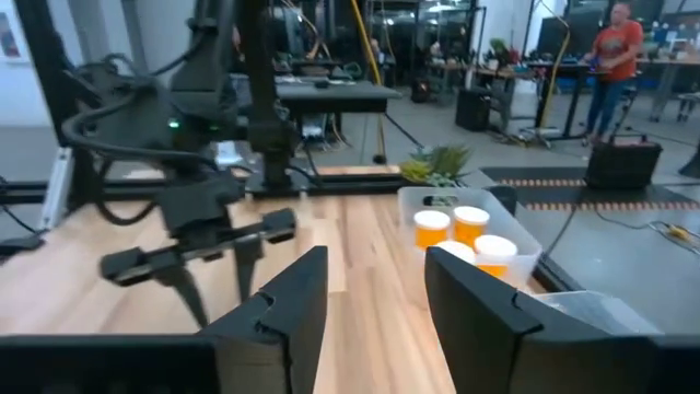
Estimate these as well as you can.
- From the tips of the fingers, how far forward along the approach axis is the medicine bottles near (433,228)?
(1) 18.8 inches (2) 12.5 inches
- (2)
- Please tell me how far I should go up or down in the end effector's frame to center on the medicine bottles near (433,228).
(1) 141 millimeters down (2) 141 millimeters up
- (1)
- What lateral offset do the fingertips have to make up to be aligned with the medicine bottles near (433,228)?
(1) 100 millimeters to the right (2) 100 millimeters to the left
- (1)
